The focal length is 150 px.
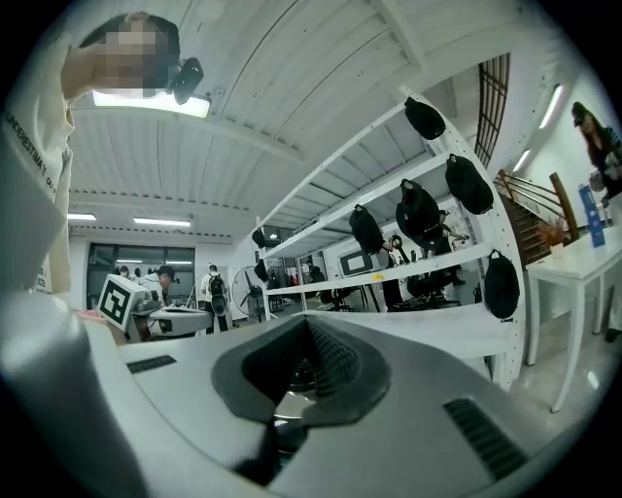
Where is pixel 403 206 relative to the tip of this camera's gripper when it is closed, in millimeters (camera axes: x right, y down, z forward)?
(420, -221, 453)

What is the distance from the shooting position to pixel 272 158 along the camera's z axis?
80.10 inches

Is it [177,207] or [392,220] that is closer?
[392,220]

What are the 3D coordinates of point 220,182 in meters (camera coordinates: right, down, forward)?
(-1.556, -1.117, 2.260)

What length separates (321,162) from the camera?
1954mm

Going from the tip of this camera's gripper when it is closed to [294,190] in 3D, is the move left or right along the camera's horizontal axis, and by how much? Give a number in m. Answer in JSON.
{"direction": "left", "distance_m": 0.114}

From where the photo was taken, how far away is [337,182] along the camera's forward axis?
1268 mm

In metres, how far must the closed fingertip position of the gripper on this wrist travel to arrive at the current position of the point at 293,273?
6.07

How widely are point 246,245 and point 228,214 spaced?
6.994ft

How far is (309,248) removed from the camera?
1.75 meters

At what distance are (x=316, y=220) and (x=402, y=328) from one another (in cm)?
156.3

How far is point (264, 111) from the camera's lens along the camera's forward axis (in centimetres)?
130.9

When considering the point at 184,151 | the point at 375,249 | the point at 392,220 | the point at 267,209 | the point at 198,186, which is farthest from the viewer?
the point at 267,209

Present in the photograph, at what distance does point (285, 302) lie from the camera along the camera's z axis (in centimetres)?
514.1

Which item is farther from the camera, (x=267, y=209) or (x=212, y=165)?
(x=267, y=209)

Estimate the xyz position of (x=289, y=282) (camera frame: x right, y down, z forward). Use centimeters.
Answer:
(-74.0, 143.8, 557.9)

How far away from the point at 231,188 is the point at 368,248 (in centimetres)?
273.5

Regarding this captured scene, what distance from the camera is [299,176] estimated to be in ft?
7.59

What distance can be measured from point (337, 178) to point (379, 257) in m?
0.75

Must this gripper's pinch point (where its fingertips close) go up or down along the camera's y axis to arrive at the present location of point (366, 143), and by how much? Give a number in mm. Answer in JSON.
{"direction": "up", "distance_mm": 747}

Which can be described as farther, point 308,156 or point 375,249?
point 308,156

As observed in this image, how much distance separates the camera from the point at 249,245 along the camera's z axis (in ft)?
16.91

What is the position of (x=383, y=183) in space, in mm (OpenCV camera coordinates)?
(724, -599, 1266)

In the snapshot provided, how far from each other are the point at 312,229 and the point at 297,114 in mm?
1507

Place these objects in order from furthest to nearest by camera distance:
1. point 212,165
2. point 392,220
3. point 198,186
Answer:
1. point 198,186
2. point 212,165
3. point 392,220

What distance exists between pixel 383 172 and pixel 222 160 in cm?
217.1

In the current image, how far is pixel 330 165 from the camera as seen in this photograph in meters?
1.04
